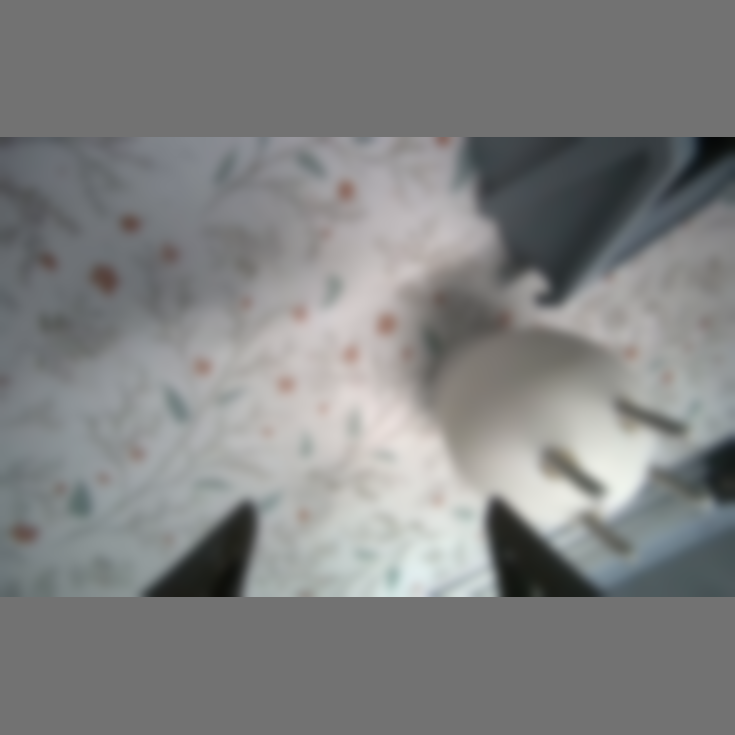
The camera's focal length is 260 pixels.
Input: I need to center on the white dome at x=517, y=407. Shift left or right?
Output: Right
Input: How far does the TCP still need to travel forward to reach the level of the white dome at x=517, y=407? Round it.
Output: 5 centimeters
